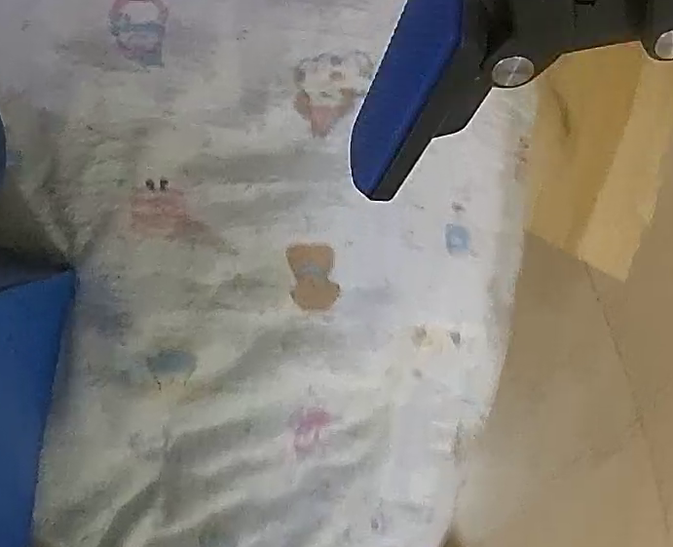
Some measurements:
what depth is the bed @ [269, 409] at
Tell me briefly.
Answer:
Approximately 241 mm.
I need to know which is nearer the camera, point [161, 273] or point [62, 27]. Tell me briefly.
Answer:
That's point [62, 27].
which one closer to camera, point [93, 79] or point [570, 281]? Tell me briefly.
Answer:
Point [93, 79], by the look of it.
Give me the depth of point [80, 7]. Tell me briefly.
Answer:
Its depth is about 182 mm.
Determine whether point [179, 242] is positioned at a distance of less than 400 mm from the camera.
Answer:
Yes
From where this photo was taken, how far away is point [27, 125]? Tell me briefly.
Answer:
Estimated at 191 mm.
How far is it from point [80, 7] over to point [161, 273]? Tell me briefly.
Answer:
~103 mm
